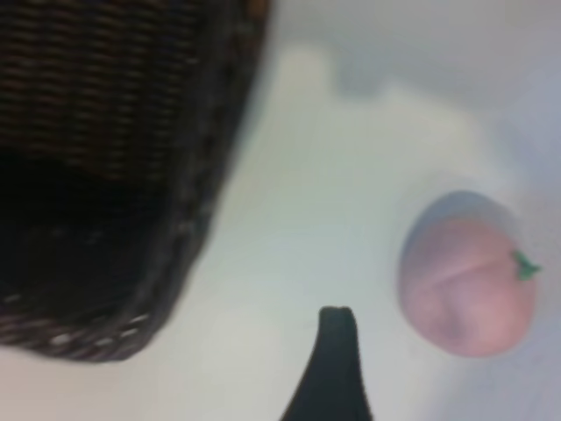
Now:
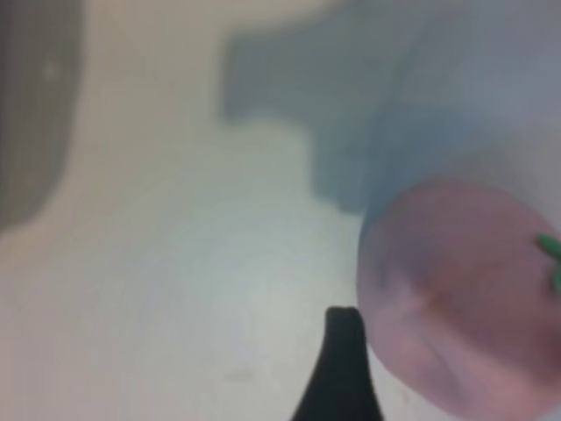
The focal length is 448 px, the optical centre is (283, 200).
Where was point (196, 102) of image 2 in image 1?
[346, 166]
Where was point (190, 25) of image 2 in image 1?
[355, 126]
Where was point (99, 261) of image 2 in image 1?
[265, 245]
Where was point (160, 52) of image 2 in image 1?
[334, 136]
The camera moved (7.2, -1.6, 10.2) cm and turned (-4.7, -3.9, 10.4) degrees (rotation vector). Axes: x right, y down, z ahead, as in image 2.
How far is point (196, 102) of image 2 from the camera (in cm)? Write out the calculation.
In image 1: (346, 166)
Lens distortion: small
Without the rotation = (346, 166) rotated by (4.7, 3.9, -10.4) degrees = (367, 114)
Parallax in x = 367 - 196 = 171 px
Pixels from centre = 367 - 283 = 84 px
Depth = (focal length * move right - pixels from centre * move ahead) / parallax = (448 * 7.2 - 84 * 10.2) / 171 = (3225.6 - 856.8) / 171 = 2368.8 / 171 = 13.9 cm
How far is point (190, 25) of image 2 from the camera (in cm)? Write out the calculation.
In image 1: (355, 126)
Lens distortion: small
Without the rotation = (355, 126) rotated by (4.7, 3.9, -10.4) degrees = (370, 72)
Parallax in x = 370 - 190 = 180 px
Pixels from centre = 370 - 283 = 87 px
Depth = (focal length * move right - pixels from centre * move ahead) / parallax = (448 * 7.2 - 87 * 10.2) / 180 = (3225.6 - 887.4) / 180 = 2338.2 / 180 = 13.0 cm
